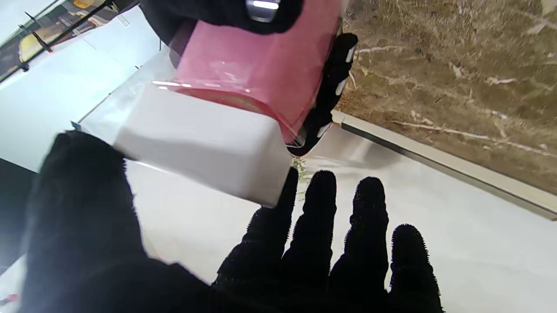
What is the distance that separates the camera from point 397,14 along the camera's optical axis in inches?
12.39

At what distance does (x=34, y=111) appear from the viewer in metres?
2.461

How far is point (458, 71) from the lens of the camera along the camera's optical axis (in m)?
0.321

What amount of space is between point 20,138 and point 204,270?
3405 millimetres

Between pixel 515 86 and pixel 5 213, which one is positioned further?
pixel 5 213

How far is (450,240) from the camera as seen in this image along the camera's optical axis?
474mm

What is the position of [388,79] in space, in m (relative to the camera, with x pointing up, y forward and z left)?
(0.142, 0.416, -0.187)

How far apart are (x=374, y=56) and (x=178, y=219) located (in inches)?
27.39

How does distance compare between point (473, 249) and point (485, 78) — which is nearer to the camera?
point (485, 78)

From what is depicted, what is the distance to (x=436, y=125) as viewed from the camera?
16.84 inches

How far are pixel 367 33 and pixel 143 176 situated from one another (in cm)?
91.3

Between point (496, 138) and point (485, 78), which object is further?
point (496, 138)

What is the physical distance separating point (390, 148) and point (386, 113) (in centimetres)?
14.2

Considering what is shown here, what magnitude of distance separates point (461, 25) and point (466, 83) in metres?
0.086

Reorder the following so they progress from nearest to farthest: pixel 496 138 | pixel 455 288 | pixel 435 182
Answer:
pixel 496 138
pixel 455 288
pixel 435 182

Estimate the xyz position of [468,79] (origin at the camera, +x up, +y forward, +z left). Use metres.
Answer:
(0.110, 0.321, -0.254)

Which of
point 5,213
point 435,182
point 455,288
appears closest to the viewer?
point 455,288

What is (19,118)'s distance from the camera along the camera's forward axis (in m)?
2.456

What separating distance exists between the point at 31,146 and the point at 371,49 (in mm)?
3851

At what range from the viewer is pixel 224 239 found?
2.133 feet

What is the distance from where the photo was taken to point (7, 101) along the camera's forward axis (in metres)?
2.302

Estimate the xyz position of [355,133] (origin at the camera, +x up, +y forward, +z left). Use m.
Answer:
(0.074, 0.660, -0.204)

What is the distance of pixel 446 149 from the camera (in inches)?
18.18
